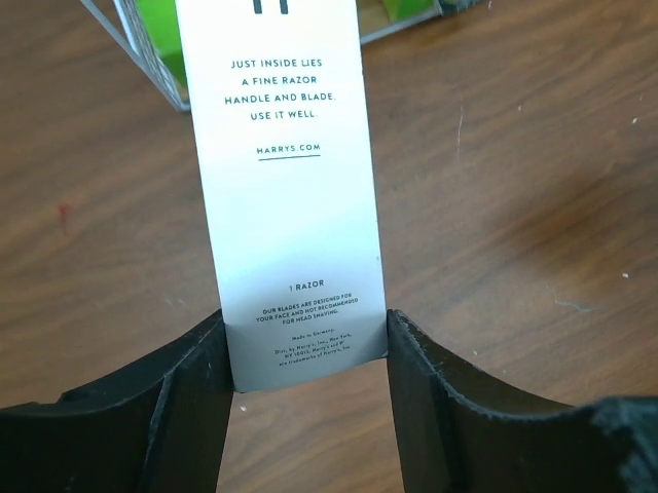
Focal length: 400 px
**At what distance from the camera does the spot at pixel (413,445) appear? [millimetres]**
98 millimetres

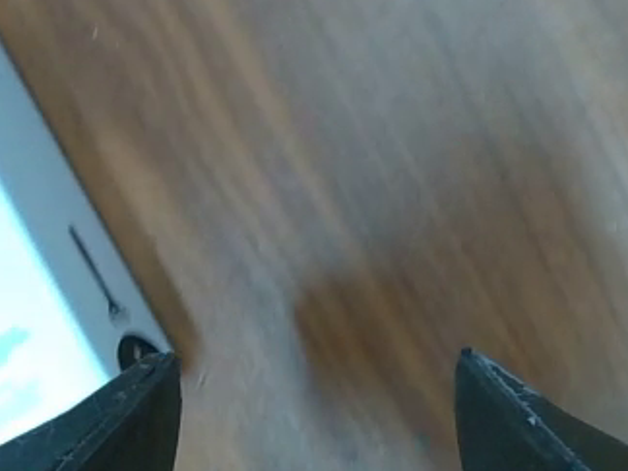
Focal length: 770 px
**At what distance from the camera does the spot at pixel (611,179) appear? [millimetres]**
174 millimetres

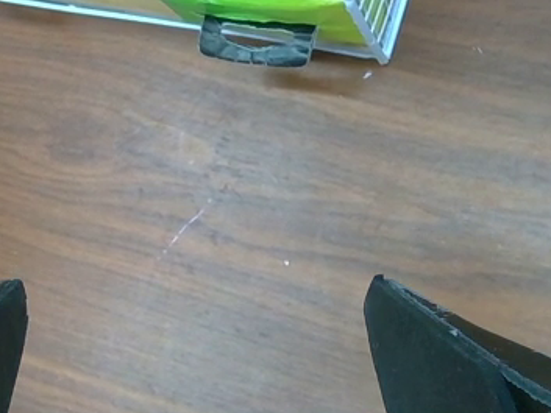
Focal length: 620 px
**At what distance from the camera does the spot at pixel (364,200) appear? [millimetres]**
296 millimetres

